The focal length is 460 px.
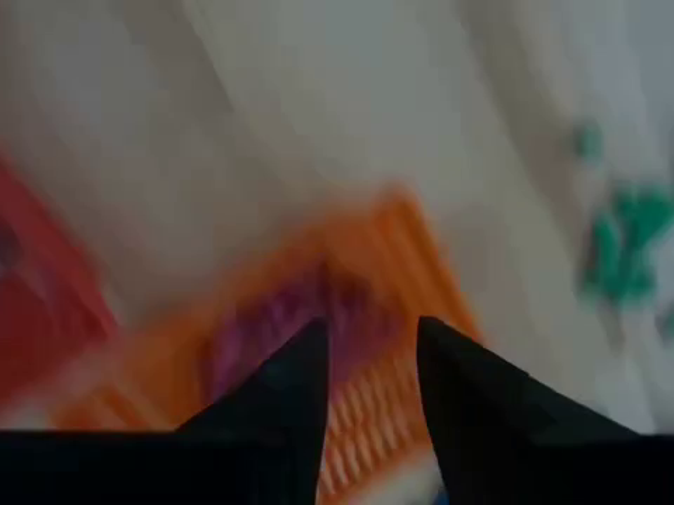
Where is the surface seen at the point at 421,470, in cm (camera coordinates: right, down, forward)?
(5.2, 13.5, 28.2)

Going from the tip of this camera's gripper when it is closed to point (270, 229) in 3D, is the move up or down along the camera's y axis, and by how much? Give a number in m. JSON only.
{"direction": "up", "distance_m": 0.030}

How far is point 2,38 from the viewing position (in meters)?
0.165

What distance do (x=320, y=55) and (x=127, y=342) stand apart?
0.153 m

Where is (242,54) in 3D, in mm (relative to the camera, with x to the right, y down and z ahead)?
(-39, -82, 188)

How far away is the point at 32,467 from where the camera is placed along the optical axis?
35 millimetres

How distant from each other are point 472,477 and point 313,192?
15.7 cm

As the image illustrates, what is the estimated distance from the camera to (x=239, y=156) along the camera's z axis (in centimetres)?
19.9

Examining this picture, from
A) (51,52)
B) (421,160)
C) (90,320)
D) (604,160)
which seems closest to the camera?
(51,52)

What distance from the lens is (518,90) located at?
227 millimetres

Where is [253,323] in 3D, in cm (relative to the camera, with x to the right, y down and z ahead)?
(-4.0, 3.4, 21.9)

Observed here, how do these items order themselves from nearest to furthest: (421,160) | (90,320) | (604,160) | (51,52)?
(51,52)
(90,320)
(421,160)
(604,160)

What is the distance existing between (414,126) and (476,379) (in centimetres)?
16.7

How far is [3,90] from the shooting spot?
0.555 ft

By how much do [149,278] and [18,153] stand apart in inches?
2.76

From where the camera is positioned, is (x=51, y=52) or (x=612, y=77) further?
(x=612, y=77)

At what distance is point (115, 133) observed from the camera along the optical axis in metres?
0.183

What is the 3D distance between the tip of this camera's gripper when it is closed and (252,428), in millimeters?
56

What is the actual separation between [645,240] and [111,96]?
0.957 feet

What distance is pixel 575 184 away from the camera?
9.95 inches

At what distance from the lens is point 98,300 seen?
0.196m

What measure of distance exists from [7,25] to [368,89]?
14.2 cm

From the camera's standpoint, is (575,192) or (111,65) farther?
(575,192)

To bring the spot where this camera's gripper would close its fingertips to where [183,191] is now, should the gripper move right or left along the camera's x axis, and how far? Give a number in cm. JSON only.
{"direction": "left", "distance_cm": 7.6}

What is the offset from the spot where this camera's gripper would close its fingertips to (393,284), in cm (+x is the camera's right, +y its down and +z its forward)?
(2.0, -0.3, 12.5)

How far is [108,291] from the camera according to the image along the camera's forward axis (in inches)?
7.84

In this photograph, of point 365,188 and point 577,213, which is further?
point 577,213
